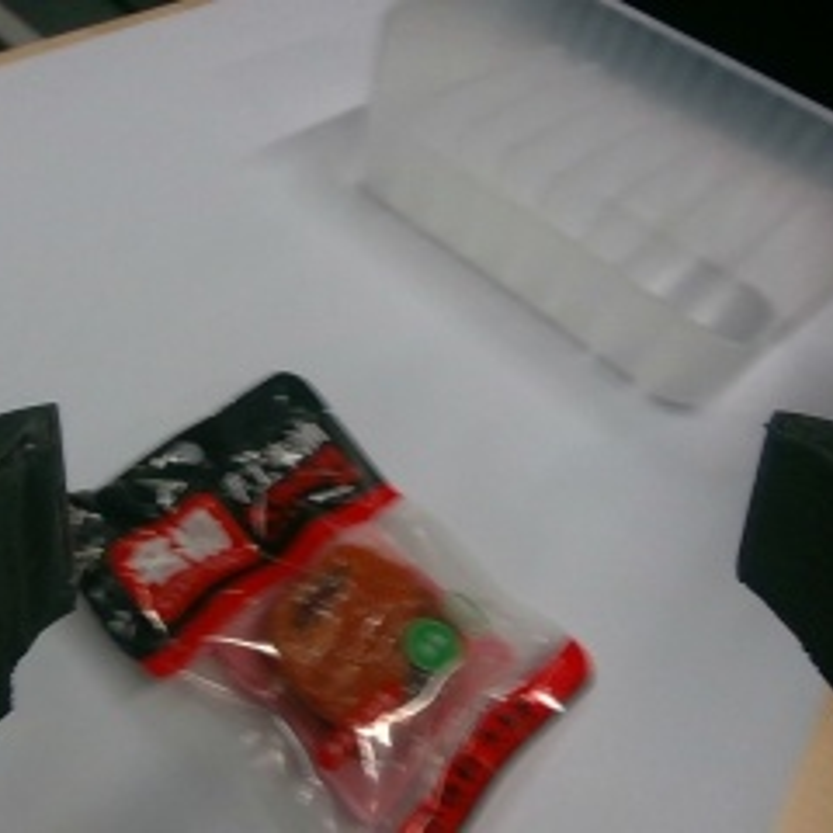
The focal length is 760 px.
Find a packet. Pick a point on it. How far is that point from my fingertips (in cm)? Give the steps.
Where the fingertips would meet: at (401, 466), depth ≈ 11.4 cm
Packet: at (279, 581), depth ≈ 24.1 cm
Ahead = object depth − fingertip depth = 24.1 − 11.4 = 12.7 cm
Right of the fingertips ≈ -2.8 cm
Down from the fingertips ≈ 4.5 cm
Straight-line distance = √(ahead² + right² + down²) = √(12.7² + (-2.8)² + 4.5²) = 13.8 cm
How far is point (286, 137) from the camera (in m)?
0.426
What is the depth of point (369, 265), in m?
0.371
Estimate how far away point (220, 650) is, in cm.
22.9
